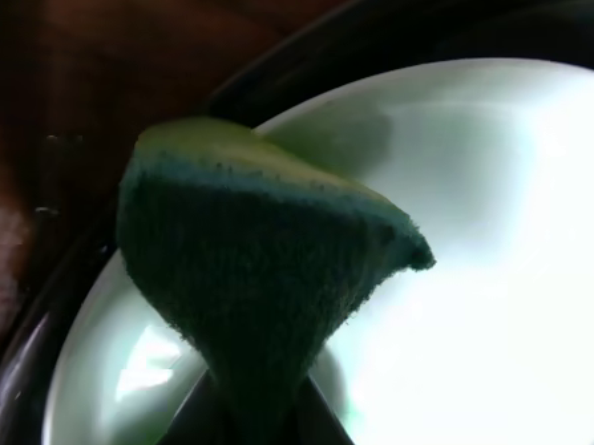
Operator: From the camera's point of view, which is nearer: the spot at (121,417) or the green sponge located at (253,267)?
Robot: The green sponge located at (253,267)
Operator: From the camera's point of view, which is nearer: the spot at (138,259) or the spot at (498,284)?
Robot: The spot at (138,259)
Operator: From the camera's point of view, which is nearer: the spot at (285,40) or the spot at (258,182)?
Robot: The spot at (258,182)
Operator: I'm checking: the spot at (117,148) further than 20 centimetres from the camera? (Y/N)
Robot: N
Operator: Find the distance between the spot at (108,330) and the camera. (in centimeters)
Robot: 9.8 centimetres
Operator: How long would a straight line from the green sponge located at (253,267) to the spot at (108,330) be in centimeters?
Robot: 5.0 centimetres
